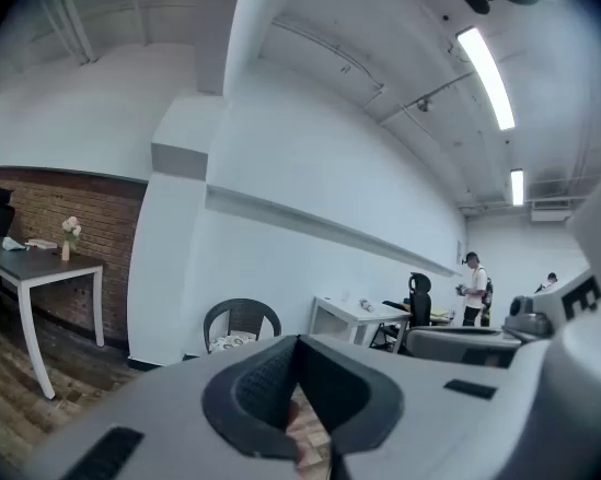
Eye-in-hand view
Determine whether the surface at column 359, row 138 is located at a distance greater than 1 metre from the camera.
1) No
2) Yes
2
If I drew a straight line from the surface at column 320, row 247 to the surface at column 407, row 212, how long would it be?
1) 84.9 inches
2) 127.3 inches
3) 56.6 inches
3
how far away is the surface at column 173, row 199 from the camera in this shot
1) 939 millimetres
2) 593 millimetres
1
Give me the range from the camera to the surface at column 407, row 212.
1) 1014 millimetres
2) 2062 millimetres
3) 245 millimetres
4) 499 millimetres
2
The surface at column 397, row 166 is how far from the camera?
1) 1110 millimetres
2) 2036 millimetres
2
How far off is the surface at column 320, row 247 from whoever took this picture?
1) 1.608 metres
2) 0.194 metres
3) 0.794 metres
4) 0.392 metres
1
